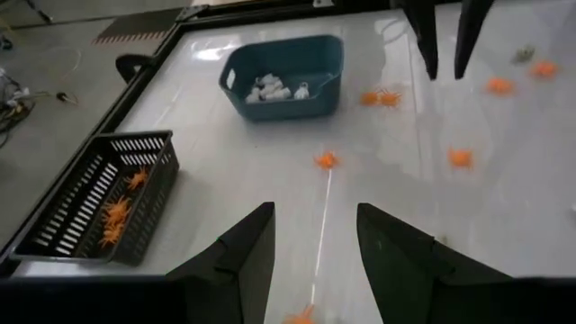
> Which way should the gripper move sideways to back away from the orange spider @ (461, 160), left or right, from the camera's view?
Left
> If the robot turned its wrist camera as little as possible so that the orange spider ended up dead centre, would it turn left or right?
Right
